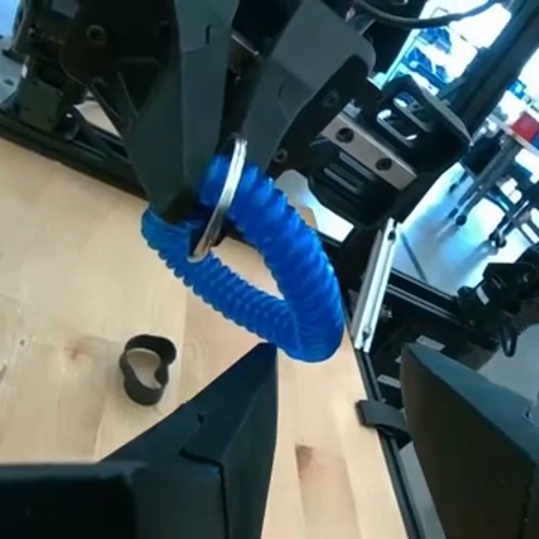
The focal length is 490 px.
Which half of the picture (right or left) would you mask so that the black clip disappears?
left
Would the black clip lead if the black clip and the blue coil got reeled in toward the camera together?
no
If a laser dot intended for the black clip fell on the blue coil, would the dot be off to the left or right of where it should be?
right
